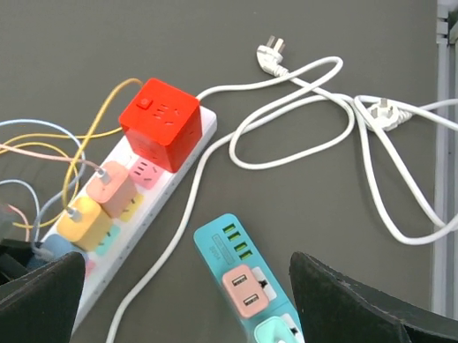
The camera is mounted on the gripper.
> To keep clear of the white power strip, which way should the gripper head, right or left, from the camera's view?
right
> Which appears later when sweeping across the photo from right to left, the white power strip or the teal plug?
the white power strip
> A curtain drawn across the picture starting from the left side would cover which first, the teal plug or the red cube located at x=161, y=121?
the red cube
